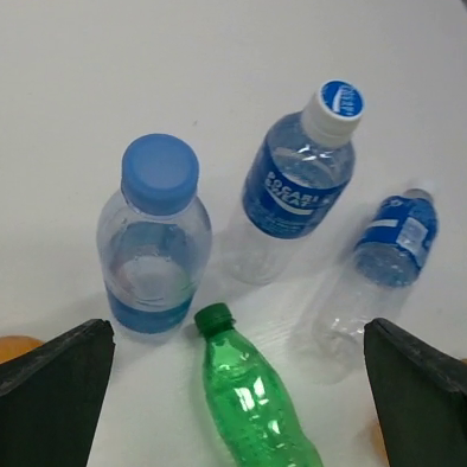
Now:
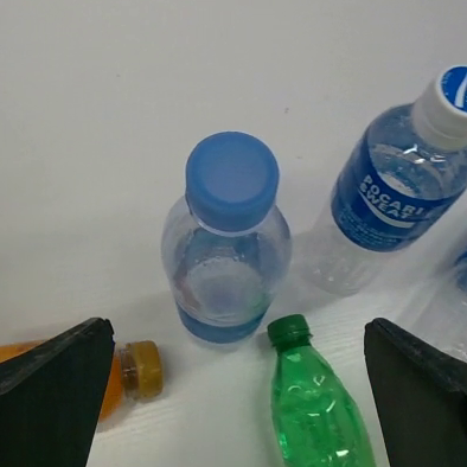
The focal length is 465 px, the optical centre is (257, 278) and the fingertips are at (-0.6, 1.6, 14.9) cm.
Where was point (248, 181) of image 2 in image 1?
[175, 171]
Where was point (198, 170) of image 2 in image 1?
[133, 163]
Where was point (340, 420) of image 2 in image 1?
[267, 393]
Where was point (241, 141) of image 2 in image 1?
[166, 140]
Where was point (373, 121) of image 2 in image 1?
[272, 127]
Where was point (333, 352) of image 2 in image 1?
[255, 336]
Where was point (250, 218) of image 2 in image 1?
[178, 202]
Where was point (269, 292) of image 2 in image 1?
[194, 279]
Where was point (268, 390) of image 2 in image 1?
[199, 375]
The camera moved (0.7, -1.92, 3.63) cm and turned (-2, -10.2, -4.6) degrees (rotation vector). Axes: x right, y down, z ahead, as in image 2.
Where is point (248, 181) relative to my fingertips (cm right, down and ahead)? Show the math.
Match in image 1: (175, 171)
Lens distortion: small
Corrected for the turn = (175, 171) rotated by (2, 10.2, 4.6) degrees = (268, 152)
Shift in y = 152 - 181 = -29 px
Pixels from centre = 152 - 278 = -126 px
Depth = (focal length * move down - pixels from centre * move ahead) / shift = (465 * (-1.92) - (-126) * 3.63) / (-29) = (-892.8 - (-457.38)) / (-29) = -435.42 / (-29) = 15.0 cm
Right of the camera = (x - centre x) * depth / focal length = (248 - 257) * 15.0 / 465 = -0.3 cm
Down from the camera = (y - centre y) * depth / focal length = (181 - 278) * 15.0 / 465 = -3.1 cm
Offset = (right, down, depth) - fingertips = (-0.3, -3.1, 15.0) - (-0.6, 1.6, 14.9) = (0.3, -4.7, 0.1) cm
Between the fingers? no
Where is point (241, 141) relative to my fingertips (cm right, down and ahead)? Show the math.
Match in image 1: (166, 140)
Lens distortion: small
Corrected for the turn = (166, 140) rotated by (2, 10.2, 4.6) degrees = (261, 121)
Shift in x = 261 - 241 = 20 px
Pixels from centre = 261 - 257 = 4 px
Depth = (focal length * move right - pixels from centre * move ahead) / shift = (465 * 0.7 - 4 * 3.63) / 20 = (325.5 - 14.52) / 20 = 310.98 / 20 = 15.5 cm
Right of the camera = (x - centre x) * depth / focal length = (241 - 257) * 15.5 / 465 = -0.5 cm
Down from the camera = (y - centre y) * depth / focal length = (141 - 278) * 15.5 / 465 = -4.6 cm
Offset = (right, down, depth) - fingertips = (-0.5, -4.6, 15.5) - (-0.6, 1.6, 14.9) = (0.1, -6.2, 0.6) cm
Between the fingers? no
